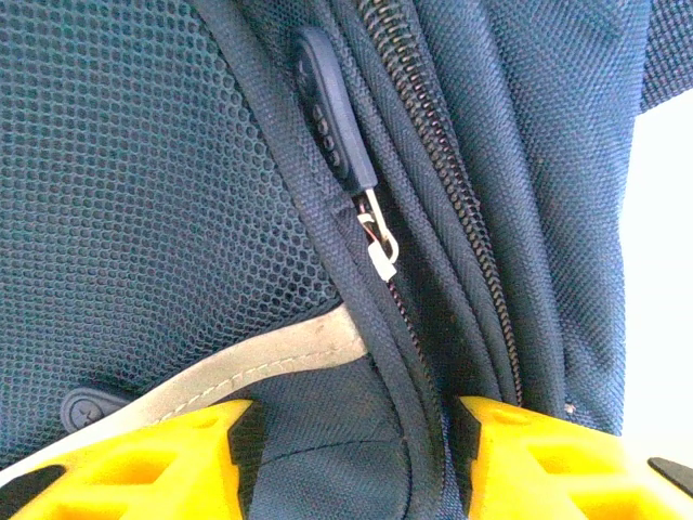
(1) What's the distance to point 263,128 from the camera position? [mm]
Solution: 70 millimeters
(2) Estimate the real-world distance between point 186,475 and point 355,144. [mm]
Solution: 58 millimeters
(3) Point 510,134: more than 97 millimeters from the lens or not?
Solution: no
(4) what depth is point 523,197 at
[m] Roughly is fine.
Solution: 0.08 meters
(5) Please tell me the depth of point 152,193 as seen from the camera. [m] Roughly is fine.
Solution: 0.08 meters
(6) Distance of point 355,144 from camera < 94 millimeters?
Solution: yes
